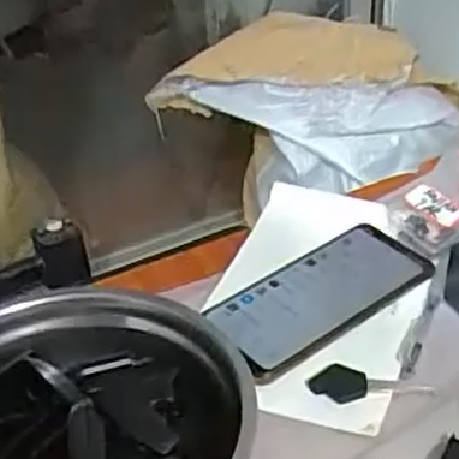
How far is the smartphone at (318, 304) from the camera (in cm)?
54.7
